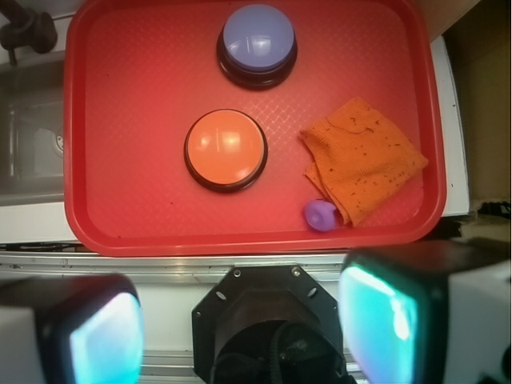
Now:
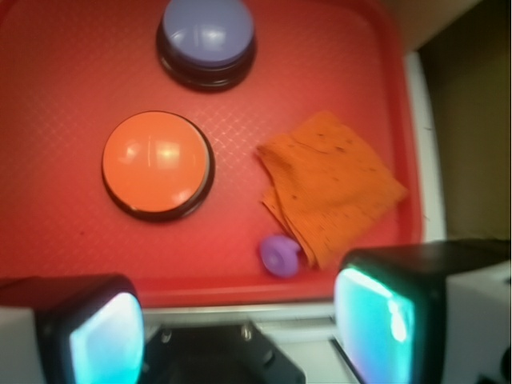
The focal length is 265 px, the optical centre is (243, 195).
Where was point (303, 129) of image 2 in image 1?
[337, 114]
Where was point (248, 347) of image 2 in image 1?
[297, 283]
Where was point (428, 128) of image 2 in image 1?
[453, 104]
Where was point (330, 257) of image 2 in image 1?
[361, 216]
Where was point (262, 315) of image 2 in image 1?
[307, 259]
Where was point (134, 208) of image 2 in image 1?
[209, 182]
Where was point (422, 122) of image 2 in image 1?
[448, 100]
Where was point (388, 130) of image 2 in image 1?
[414, 109]
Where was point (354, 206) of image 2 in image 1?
[381, 175]
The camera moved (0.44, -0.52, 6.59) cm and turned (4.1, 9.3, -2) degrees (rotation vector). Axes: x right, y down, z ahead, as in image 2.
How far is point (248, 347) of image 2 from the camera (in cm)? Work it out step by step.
In image 1: (297, 283)
Lens distortion: small
Without the rotation = (297, 283) rotated by (-4.1, -9.3, 2) degrees = (251, 304)
Disparity in y = 304 - 347 = -43 px
Pixels from centre = 304 - 195 = 109 px
Depth = (focal length * move down - pixels from centre * move ahead) / disparity = (265 * (-0.52) - 109 * 6.59) / (-43) = (-137.8 - 718.31) / (-43) = -856.11 / (-43) = 19.9 cm
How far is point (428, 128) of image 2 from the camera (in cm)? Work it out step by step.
In image 1: (453, 104)
Lens distortion: too large to triangulate
Depth by eye ≈ 27.4 cm
